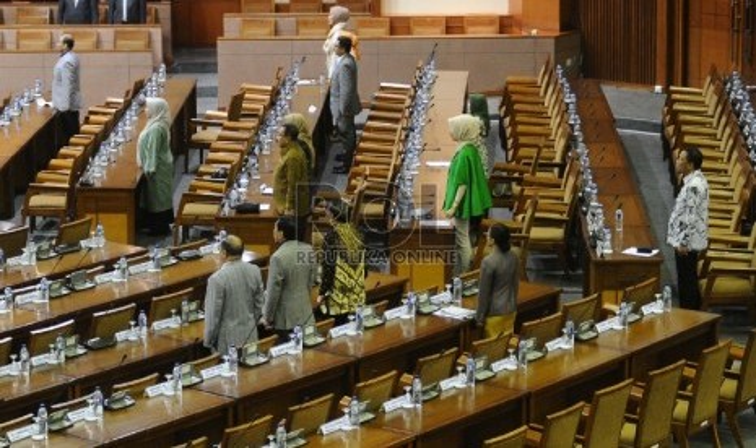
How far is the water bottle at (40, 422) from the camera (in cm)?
1121.9
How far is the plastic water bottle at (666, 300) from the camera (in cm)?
1398.4
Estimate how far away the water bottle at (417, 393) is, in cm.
1199.6
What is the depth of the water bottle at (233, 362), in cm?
1246.9
